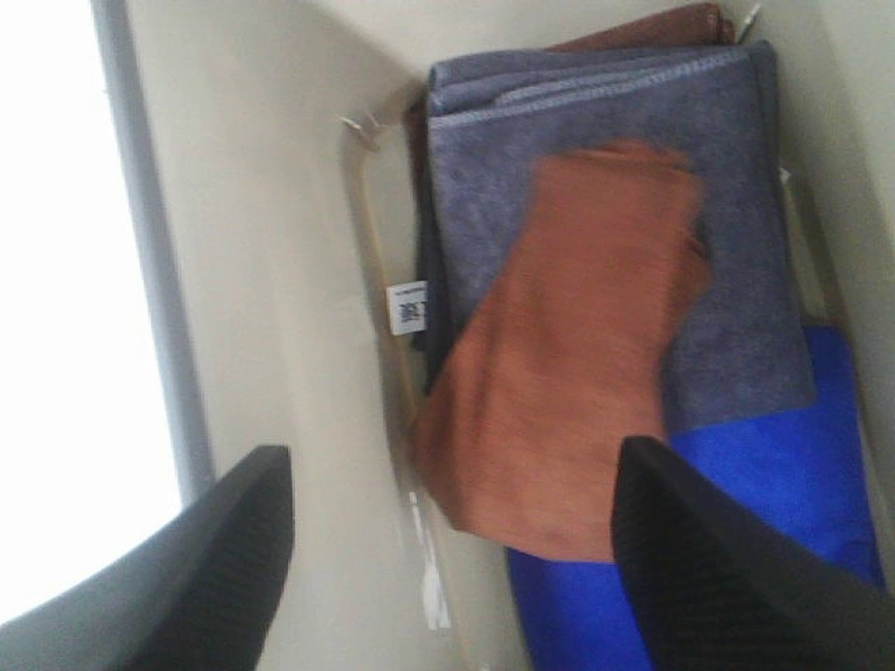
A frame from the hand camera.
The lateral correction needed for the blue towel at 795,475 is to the right.
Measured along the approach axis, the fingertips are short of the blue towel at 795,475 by 14.5 cm.
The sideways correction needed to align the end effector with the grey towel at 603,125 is 7.8 cm to the right.
